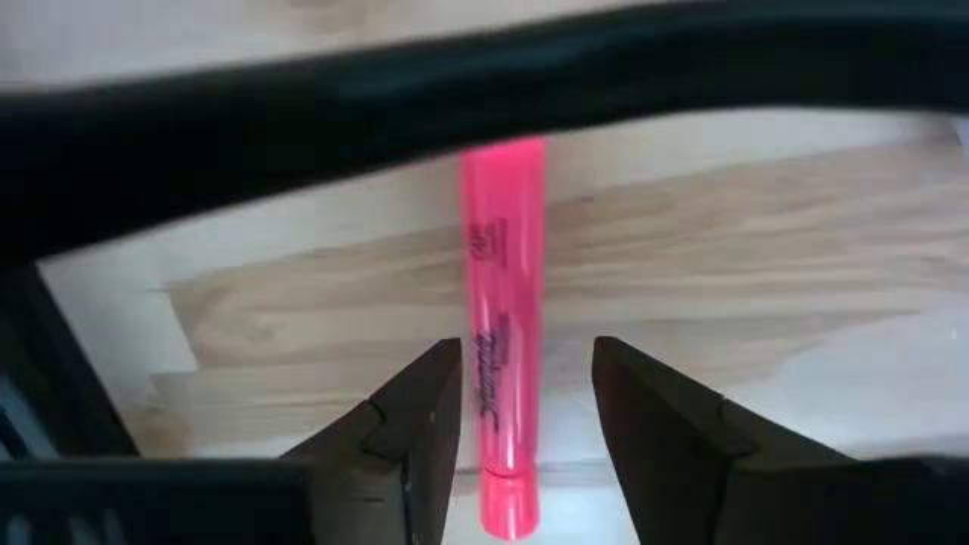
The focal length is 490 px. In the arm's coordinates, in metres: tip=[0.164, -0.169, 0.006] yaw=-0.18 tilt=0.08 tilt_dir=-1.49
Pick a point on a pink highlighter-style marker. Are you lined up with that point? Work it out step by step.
Pink highlighter-style marker: pixel (500, 364)
Spot straight below the gripper: (530, 347)
Offset right in the image ≈ -0.006 m
Offset up in the image ≈ -0.004 m
Image right, in the arm's axes = (cos(yaw), sin(yaw)) = (cos(-0.18), sin(-0.18)) = (0.984, -0.179)
Image up, in the arm's axes = (-sin(yaw), cos(yaw)) = (0.179, 0.984)
Move = offset right × image right + offset up × image up = -0.006 × (0.984, -0.179) + (-0.004) × (0.179, 0.984) = (-0.007, -0.003) m
New position = tip + move = (0.164, -0.169) + (-0.007, -0.003) = (0.157, -0.172) m
Length of the move = √((-0.007)² + (-0.003)²) = 0.008 m
Lined up (within 0.02 m)? 0.008 < 0.02, so yes
